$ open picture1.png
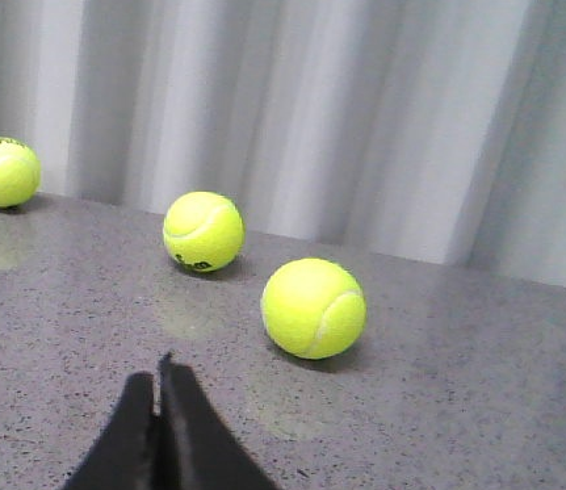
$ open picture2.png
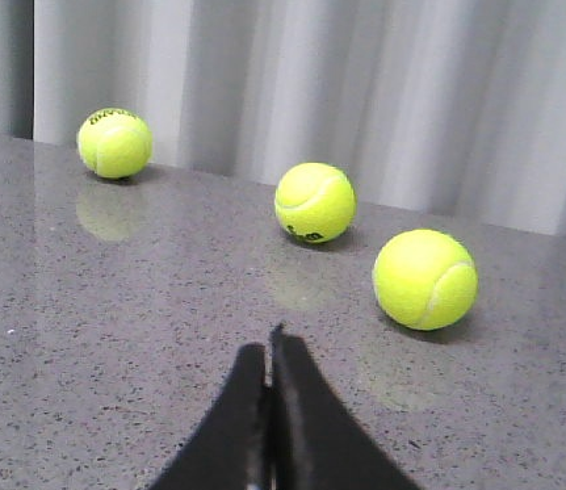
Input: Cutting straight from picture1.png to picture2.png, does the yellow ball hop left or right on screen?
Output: right
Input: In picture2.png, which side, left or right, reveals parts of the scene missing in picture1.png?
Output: left
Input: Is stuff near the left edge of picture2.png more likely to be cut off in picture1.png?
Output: yes
